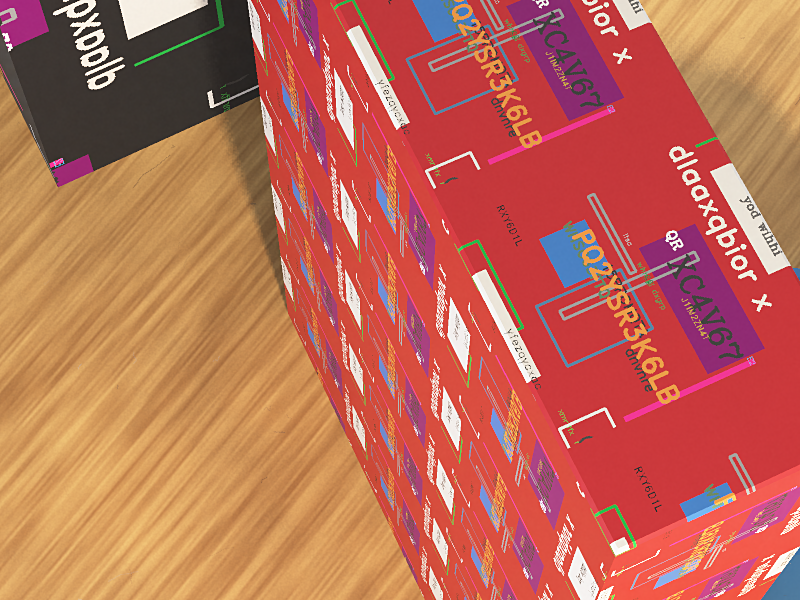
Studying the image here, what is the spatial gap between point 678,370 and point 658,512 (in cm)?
2.7

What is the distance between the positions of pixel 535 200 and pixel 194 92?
34.2cm

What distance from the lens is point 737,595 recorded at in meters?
0.484

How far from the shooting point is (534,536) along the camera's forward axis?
17.34 inches

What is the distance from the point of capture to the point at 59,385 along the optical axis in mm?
707

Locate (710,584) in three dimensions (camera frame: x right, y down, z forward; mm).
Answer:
(67, 61, 450)

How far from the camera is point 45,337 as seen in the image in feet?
2.338

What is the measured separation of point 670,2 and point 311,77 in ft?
1.048

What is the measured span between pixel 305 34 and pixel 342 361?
0.623ft

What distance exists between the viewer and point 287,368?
0.709 m

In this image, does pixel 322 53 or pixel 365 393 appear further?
pixel 365 393

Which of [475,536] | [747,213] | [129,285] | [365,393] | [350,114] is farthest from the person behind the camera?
[129,285]

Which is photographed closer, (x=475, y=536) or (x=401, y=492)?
(x=475, y=536)

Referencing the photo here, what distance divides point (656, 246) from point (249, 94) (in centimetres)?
36.8

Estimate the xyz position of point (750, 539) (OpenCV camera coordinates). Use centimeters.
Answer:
(7.1, 4.8, 42.1)

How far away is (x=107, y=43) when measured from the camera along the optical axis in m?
0.661

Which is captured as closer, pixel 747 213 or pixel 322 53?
pixel 747 213

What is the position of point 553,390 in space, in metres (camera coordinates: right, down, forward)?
(0.028, 0.017, 0.381)

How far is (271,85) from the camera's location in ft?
1.747

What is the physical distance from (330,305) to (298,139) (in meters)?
0.085

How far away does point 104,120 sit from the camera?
2.313 ft

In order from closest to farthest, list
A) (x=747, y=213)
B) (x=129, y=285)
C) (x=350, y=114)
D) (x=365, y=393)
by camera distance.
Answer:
(x=747, y=213) < (x=350, y=114) < (x=365, y=393) < (x=129, y=285)

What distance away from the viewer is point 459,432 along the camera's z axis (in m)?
0.477
